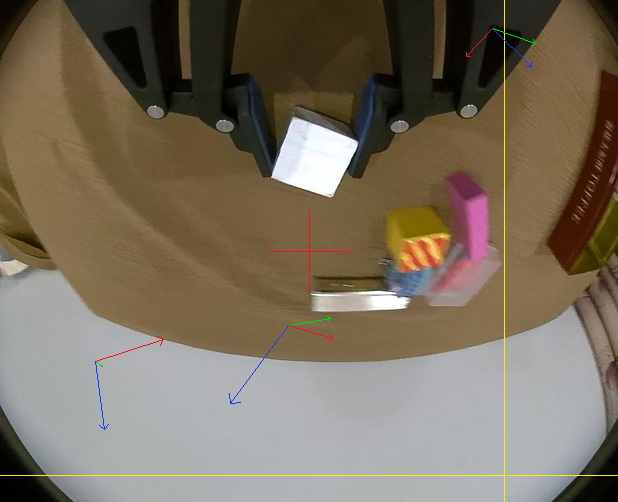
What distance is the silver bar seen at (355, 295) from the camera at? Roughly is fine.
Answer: Approximately 0.17 m.
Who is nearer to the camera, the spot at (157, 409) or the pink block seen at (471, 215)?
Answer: I'd say the pink block seen at (471, 215).
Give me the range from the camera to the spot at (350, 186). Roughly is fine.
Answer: That's 0.13 m.
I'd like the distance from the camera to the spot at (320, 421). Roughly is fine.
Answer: 0.28 m, roughly.
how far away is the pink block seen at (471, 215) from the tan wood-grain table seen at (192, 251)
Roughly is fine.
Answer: Approximately 0.18 m.
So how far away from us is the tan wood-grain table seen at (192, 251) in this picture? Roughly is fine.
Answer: It's about 0.15 m away.
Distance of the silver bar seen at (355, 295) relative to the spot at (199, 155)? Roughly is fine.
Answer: It's about 0.14 m.
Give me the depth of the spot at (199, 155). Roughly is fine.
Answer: I'd estimate 0.10 m.
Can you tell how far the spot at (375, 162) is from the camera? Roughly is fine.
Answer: It's roughly 0.12 m from the lens.
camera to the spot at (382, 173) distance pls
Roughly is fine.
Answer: Roughly 0.12 m.
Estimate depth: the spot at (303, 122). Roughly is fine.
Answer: Approximately 0.08 m.
